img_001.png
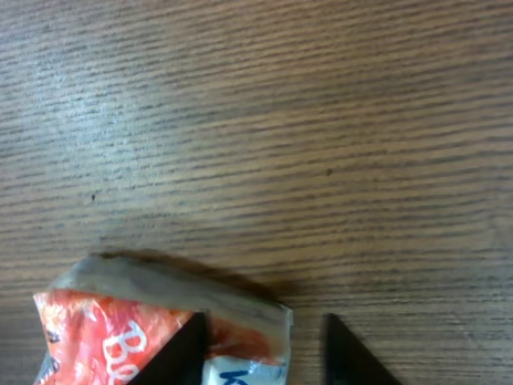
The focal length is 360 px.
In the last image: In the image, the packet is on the left.
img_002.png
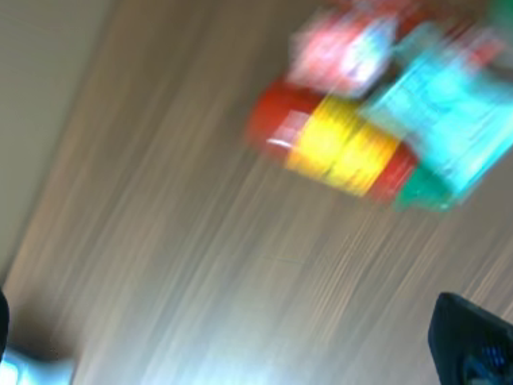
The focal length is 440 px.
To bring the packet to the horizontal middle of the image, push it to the left.
